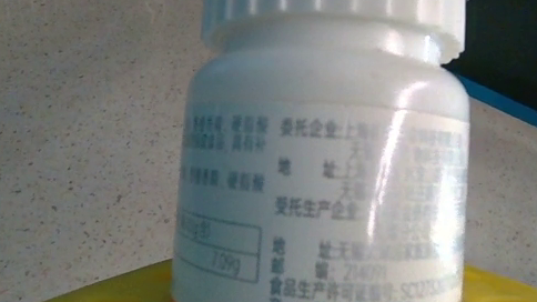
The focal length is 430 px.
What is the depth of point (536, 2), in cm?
57.6
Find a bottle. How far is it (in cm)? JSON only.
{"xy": [323, 143], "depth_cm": 5.1}
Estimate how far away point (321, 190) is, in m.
0.05
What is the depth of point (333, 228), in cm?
5.0
